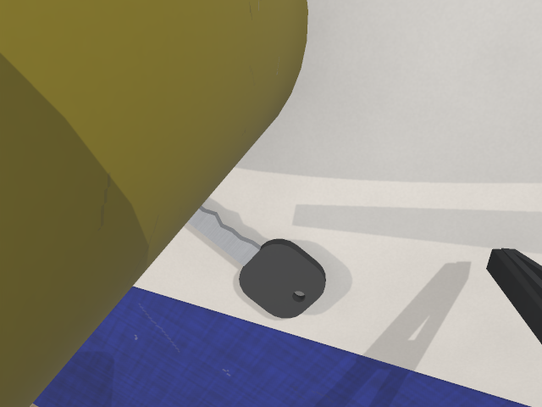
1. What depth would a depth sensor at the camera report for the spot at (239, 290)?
0.133 m.
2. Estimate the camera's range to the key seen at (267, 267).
0.123 m.
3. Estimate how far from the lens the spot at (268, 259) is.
0.122 m.
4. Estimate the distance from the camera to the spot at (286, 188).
0.116 m.
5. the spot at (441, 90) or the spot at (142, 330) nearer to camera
The spot at (441, 90).
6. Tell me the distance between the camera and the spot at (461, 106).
0.099 m.
